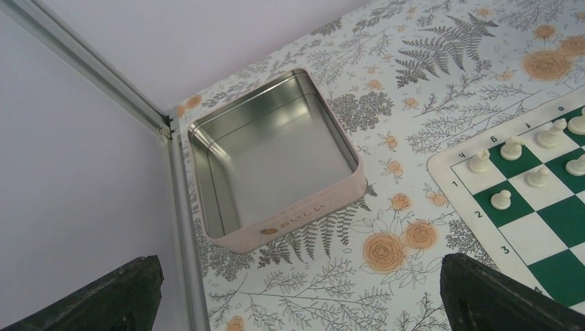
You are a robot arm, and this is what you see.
how far ahead along the gripper direction is the pawn at pixel (500, 200)
In centimetres, please. Use a full sentence.
For the fingertips to be even with the pawn at pixel (500, 200), the arm must advance 17.2cm.
What is the lateral distance, with direction, from the gripper tips to the pawn at pixel (500, 200) (centimetres)? Use a full sentence.
The horizontal offset in the image from the tool tip to the pawn at pixel (500, 200) is 19.3cm to the right.
